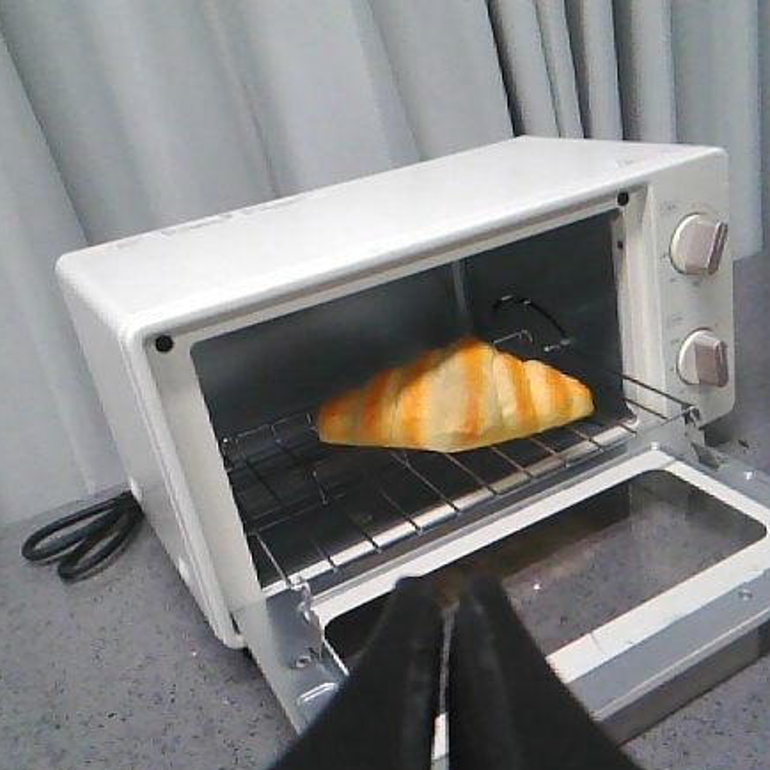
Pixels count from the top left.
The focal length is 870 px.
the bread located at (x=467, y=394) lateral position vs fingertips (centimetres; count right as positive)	+1.6
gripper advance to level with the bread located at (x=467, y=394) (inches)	13.2
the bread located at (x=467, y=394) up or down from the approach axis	down
